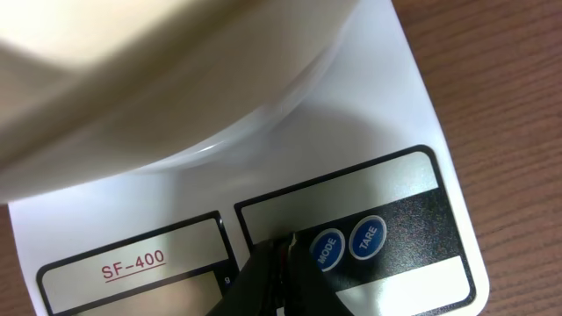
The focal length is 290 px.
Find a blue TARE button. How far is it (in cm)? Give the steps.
Pixel: (367, 238)
Endpoints: (357, 258), (378, 217)
Apparent span = sqrt((378 - 357)^2 + (258 - 217)^2) = 46 px
True span ≈ 1.5 cm
Depth = focal length * true span / apparent span = 290 * 1.5 / 46 = 9.5 cm
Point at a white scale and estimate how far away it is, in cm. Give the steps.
Pixel: (348, 166)
Endpoints: (28, 287), (446, 148)
Apparent span = sqrt((446 - 28)^2 + (287 - 148)^2) = 441 px
True span ≈ 14.8 cm
Depth = focal length * true span / apparent span = 290 * 14.8 / 441 = 9.7 cm
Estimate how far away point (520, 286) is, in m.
0.10
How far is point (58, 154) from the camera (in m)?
0.10
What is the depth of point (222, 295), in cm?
9.5
